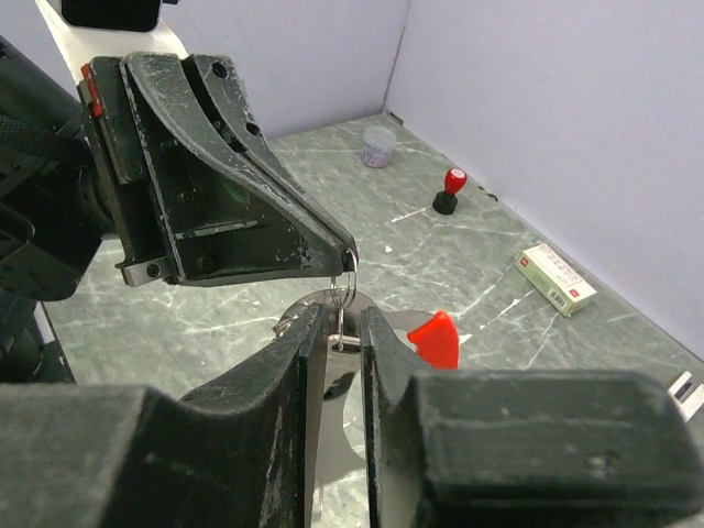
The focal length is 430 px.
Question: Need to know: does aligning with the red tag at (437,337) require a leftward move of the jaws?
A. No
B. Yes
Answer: A. No

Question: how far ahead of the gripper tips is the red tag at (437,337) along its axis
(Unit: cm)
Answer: 1.4 cm

